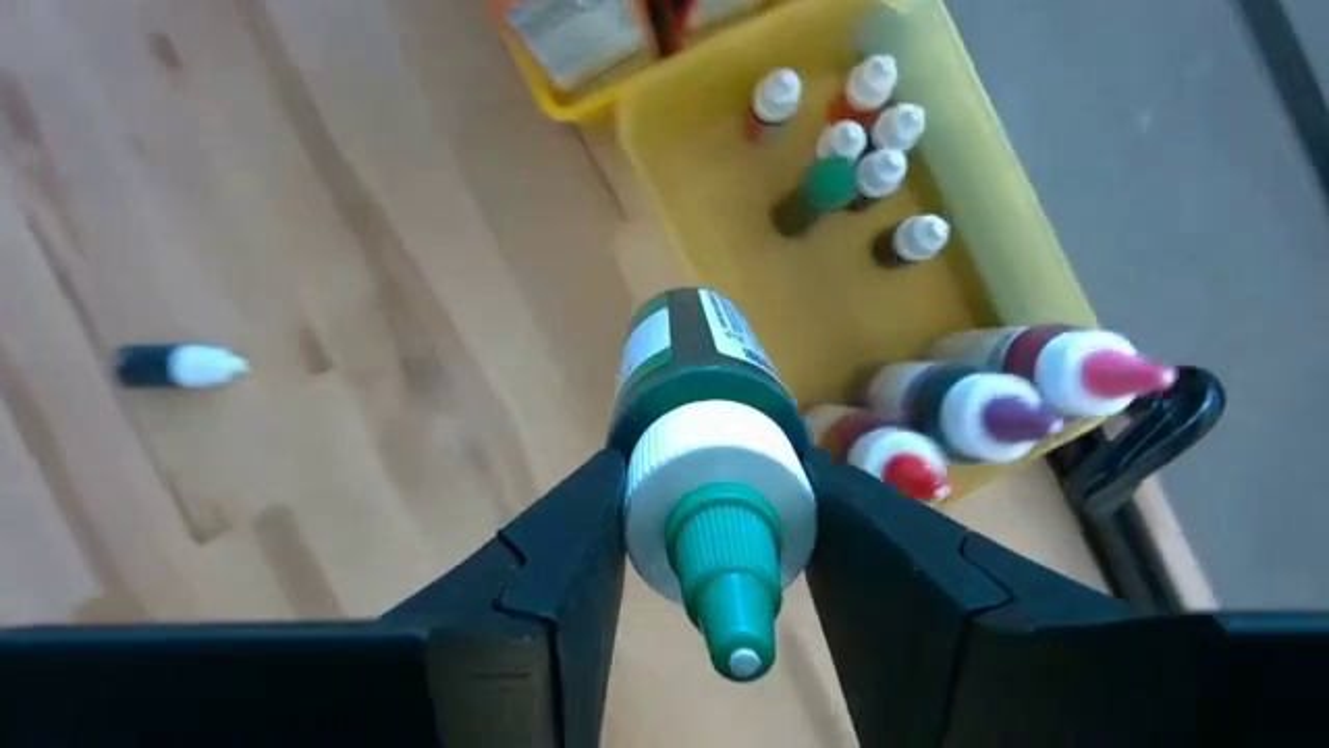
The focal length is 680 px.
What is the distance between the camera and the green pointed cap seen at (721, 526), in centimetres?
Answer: The depth is 8.3 centimetres.
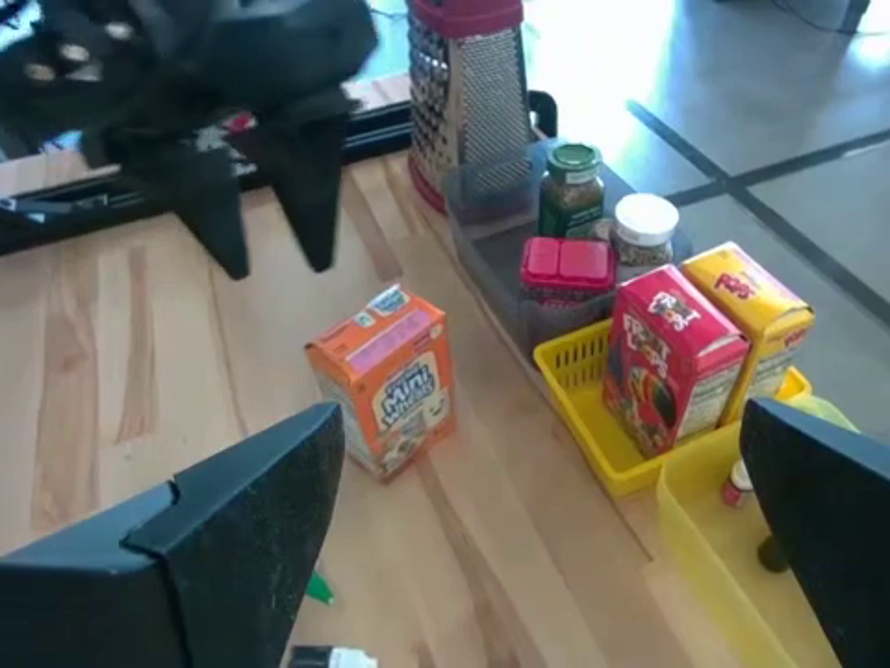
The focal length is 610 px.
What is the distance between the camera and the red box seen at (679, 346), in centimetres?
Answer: The depth is 33.2 centimetres.
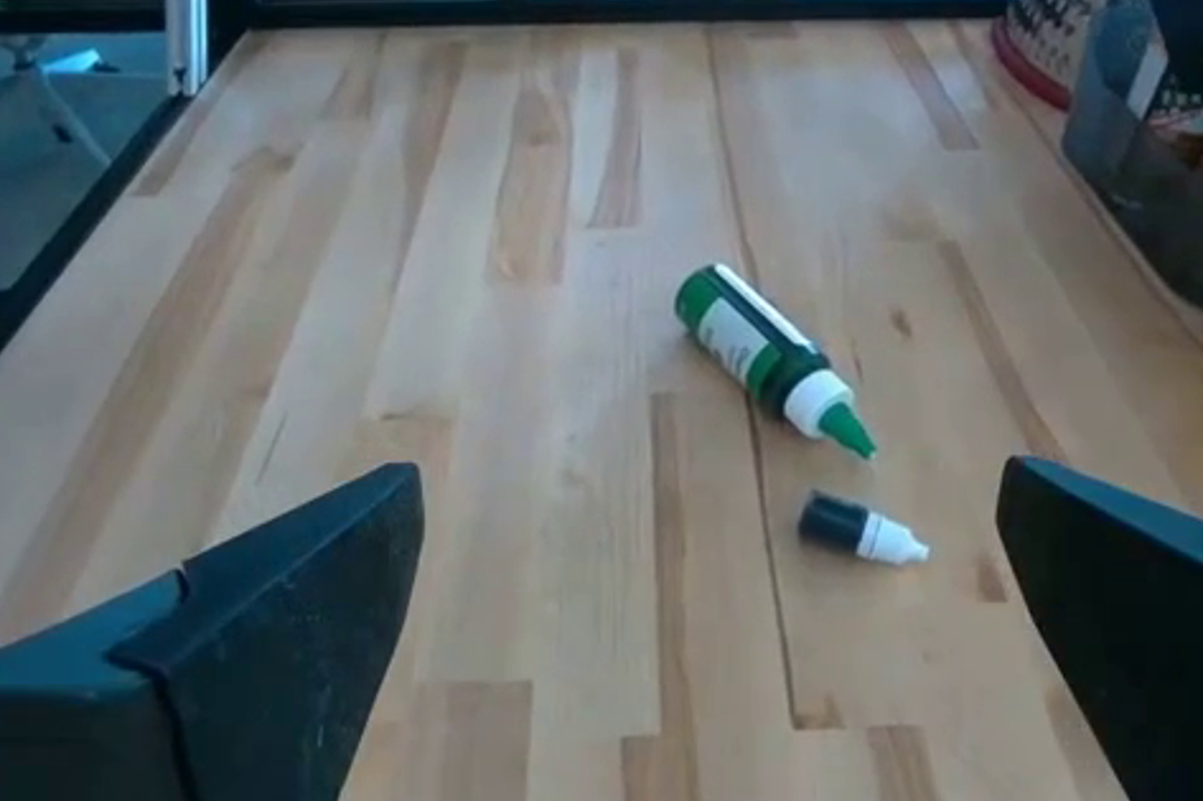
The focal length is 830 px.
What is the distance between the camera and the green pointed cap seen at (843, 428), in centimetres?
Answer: The depth is 33.9 centimetres.
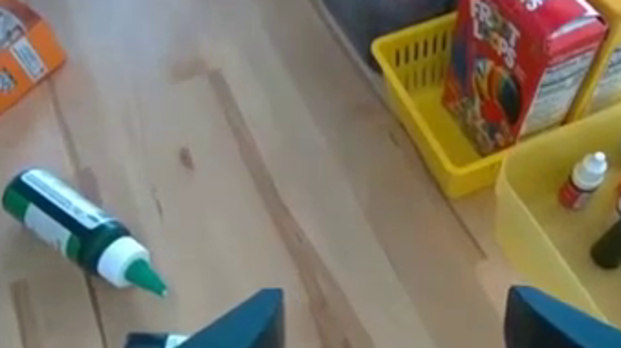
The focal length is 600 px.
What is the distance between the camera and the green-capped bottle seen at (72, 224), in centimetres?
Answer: The depth is 34.5 centimetres.
